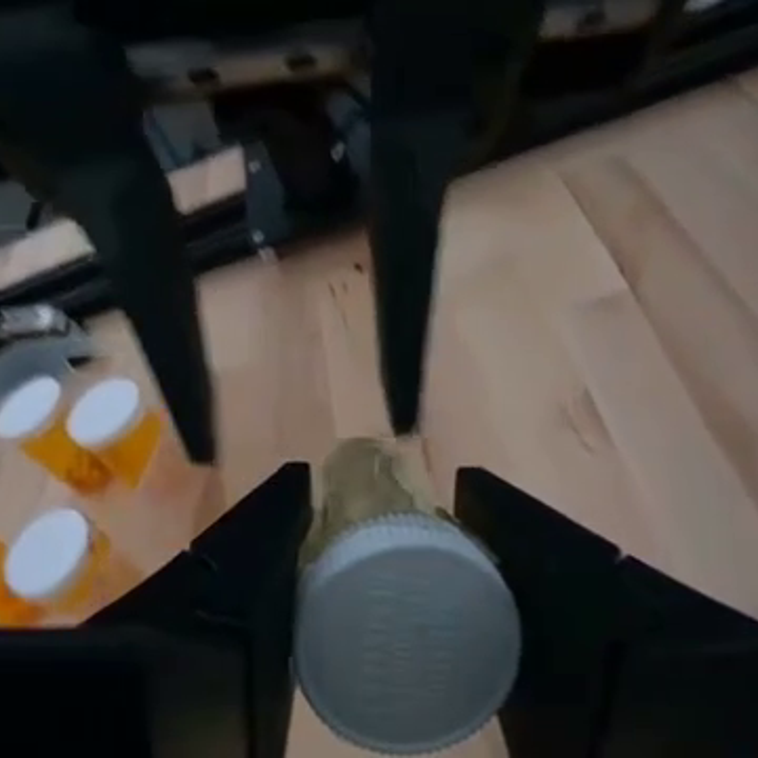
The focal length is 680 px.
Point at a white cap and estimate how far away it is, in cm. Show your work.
Position in the image: (405, 607)
Edge pixels: (295, 633), (519, 633)
Size in the image = 519 - 295 = 224 px
Real size ≈ 2.4 cm
Depth = focal length × real size / size in the image = 680 × 2.4 / 224 = 7.3 cm
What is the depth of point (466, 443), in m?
0.36
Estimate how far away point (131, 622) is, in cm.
5.9
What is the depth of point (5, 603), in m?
0.37
